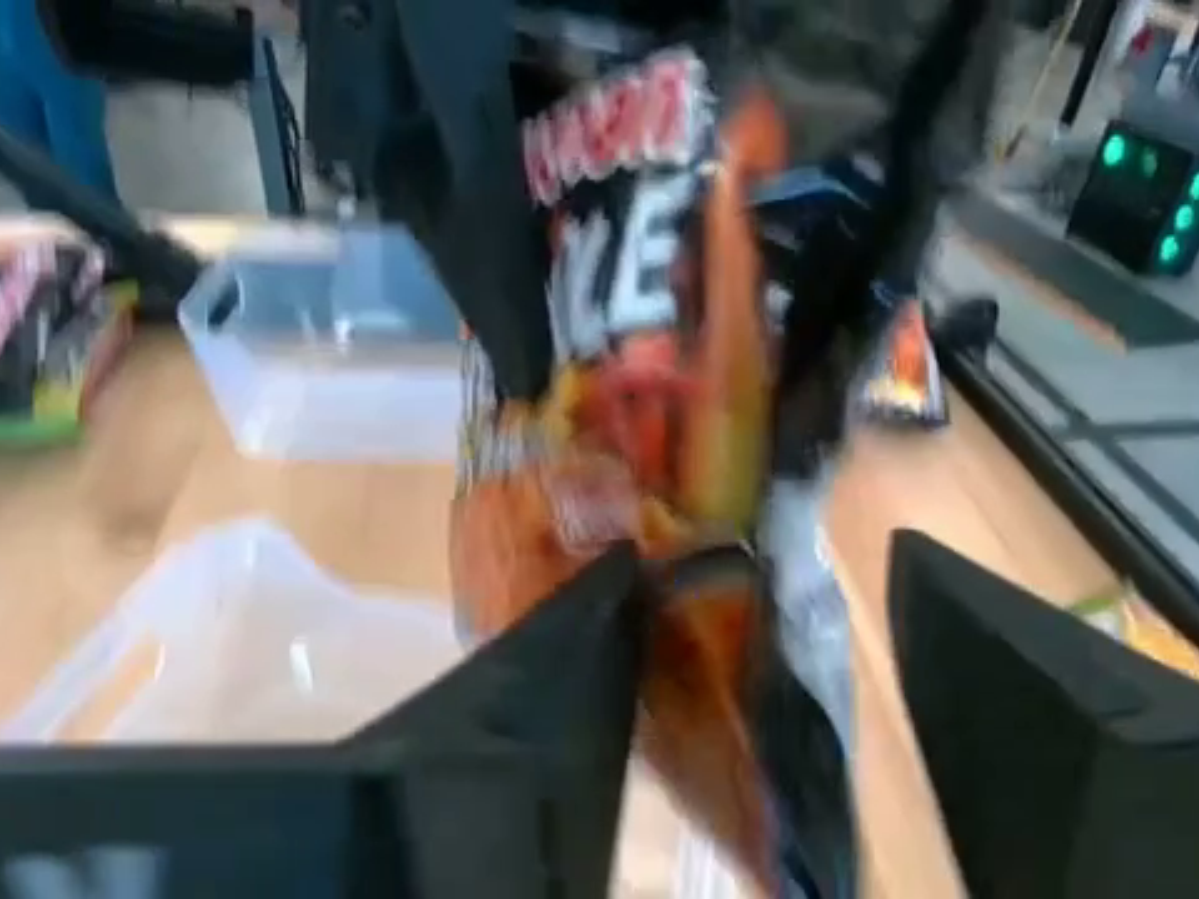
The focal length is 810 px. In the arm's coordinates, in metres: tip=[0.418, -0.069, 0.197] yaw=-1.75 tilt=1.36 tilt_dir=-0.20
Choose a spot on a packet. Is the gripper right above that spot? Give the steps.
Packet: pixel (653, 450)
Spot straight below the gripper: (757, 587)
Gap right in the image ~ -0.016 m
Gap up in the image ~ 0.008 m
Image right, in the arm's axes = (cos(yaw), sin(yaw)) = (cos(-1.75), sin(-1.75)) = (-0.178, -0.984)
Image up, in the arm's axes = (-sin(yaw), cos(yaw)) = (0.984, -0.178)
Move = gap right * image right + gap up * image up = -0.016 * (-0.178, -0.984) + 0.008 * (0.984, -0.178) = (0.011, 0.014) m
Target = tip + move = (0.418, -0.069) + (0.011, 0.014) = (0.429, -0.055) m
Distance to move = sqrt(0.011**2 + 0.014**2) = 0.018 m
Lined up (within 0.02 m)? 0.018 < 0.02, so yes
